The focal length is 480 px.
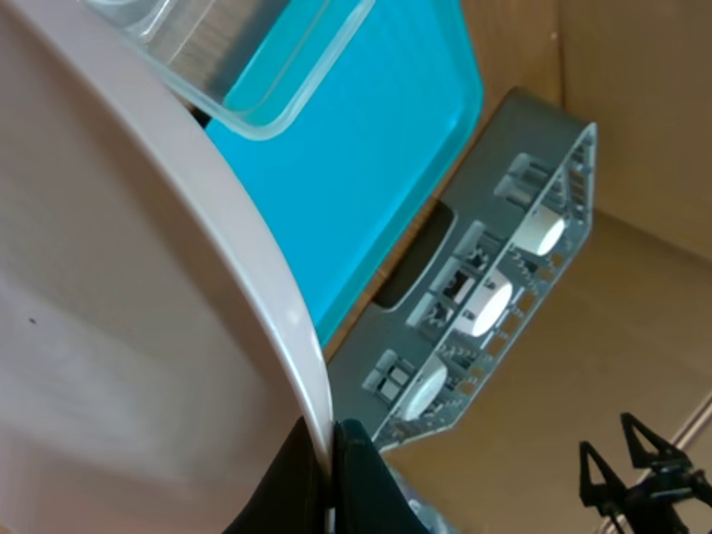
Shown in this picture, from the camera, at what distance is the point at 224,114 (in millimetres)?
174

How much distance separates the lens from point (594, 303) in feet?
3.835

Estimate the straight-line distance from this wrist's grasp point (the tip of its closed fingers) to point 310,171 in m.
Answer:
0.318

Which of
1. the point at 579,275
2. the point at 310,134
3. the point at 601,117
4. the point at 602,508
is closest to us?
the point at 310,134

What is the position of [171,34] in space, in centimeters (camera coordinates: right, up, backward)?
(-9.6, 12.0, -24.4)

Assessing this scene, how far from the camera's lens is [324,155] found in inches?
15.47

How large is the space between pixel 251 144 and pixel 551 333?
1.047 metres

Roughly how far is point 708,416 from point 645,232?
1.363ft

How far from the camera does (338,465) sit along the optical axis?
2.88 inches

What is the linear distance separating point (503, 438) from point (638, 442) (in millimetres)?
586

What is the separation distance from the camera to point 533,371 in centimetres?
118.9

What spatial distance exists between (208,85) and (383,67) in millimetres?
167

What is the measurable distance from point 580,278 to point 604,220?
0.495 ft

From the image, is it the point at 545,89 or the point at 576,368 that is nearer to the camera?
the point at 545,89

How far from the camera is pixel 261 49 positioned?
28.6cm

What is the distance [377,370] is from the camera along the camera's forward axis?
0.605 meters

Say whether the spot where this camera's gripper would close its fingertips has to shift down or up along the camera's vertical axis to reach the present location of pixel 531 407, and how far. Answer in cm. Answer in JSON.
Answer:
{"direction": "down", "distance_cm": 30.3}

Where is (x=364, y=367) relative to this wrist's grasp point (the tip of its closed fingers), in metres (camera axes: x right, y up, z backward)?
(0.016, -0.092, -0.515)

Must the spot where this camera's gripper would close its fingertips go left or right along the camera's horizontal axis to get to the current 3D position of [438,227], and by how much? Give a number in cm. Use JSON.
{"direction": "right", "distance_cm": 10.8}

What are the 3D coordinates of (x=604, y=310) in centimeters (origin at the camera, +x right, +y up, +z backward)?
(58.1, -10.3, -115.9)

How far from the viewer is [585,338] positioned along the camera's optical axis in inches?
45.75

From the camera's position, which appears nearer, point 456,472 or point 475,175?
point 475,175

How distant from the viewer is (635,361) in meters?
1.119

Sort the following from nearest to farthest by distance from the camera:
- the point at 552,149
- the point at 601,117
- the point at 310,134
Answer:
the point at 310,134 < the point at 552,149 < the point at 601,117

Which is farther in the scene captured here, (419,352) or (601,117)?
(601,117)

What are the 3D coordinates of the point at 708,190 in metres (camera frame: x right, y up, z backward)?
(0.534, 0.116, -0.755)

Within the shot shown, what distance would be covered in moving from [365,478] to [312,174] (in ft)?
1.132
